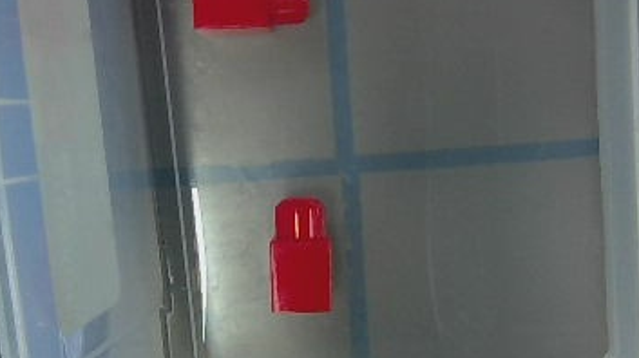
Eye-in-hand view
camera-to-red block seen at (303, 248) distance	0.423 meters
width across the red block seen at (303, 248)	0.030 meters
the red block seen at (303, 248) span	0.058 meters
